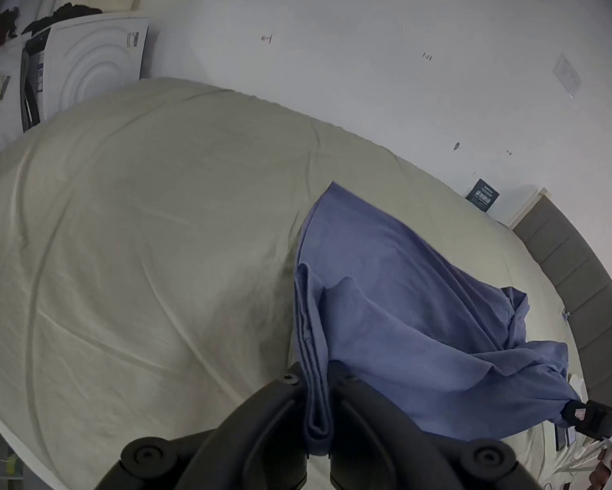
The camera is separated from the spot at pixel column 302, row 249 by 0.29 meters.
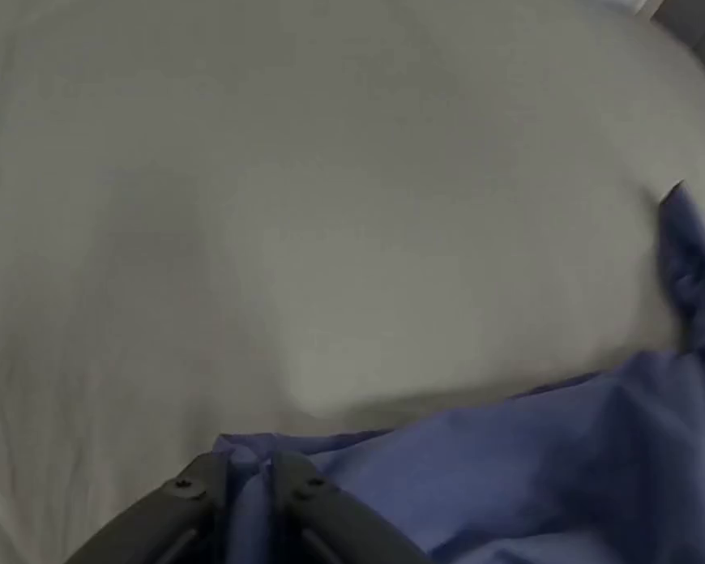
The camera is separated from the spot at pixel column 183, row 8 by 0.28 meters.
